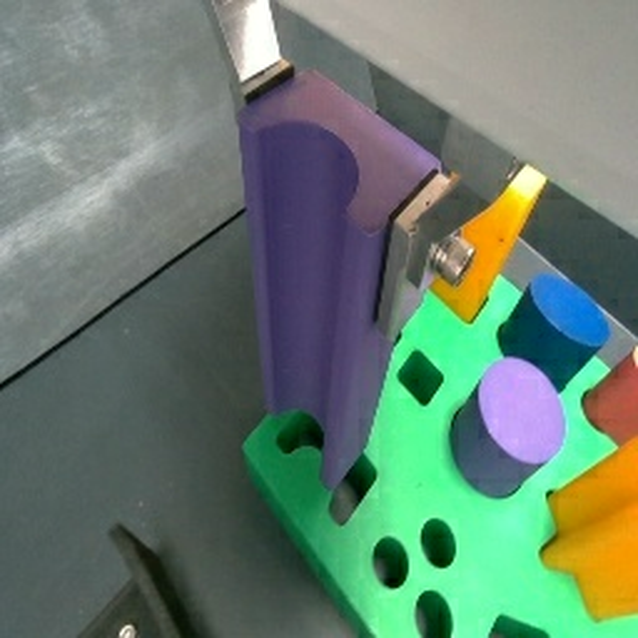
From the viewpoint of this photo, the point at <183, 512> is 0.286 metres away.
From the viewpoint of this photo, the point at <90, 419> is 0.312 metres away.
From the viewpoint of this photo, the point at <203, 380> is 0.331 metres away.
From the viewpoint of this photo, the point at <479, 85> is 0.069 metres away.
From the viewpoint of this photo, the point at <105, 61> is 0.346 metres away.
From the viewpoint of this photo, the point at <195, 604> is 0.261 metres away.
